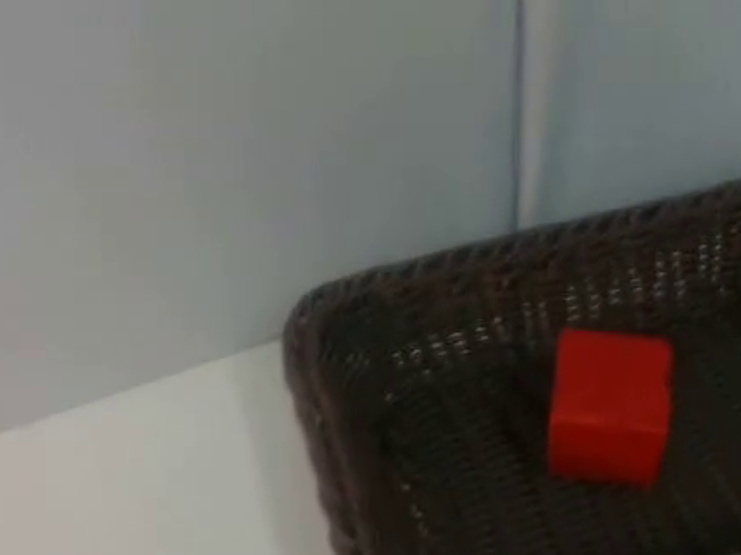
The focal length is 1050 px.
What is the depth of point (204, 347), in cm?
52.0
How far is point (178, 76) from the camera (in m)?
0.388
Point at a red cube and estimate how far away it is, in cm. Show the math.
Position in the image: (610, 409)
Endpoints: (603, 481), (618, 333)
Apparent size = √((618 − 603)² + (481 − 333)²) = 149 px
True size ≈ 6.7 cm
Distance = focal length × true size / apparent size = 1050 × 6.7 / 149 = 47.2 cm
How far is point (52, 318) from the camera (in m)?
0.459
